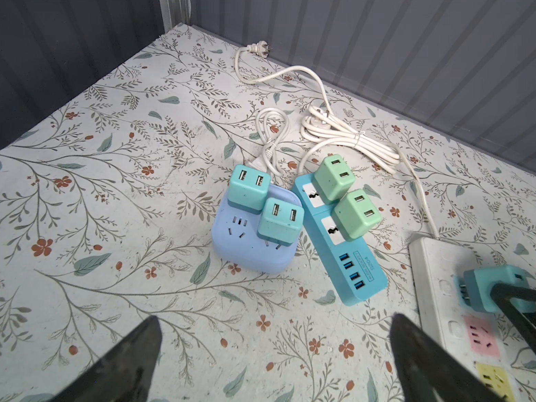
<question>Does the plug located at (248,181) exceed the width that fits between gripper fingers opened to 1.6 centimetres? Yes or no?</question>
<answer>yes</answer>
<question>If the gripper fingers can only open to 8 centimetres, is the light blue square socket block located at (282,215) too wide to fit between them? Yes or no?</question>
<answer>no</answer>
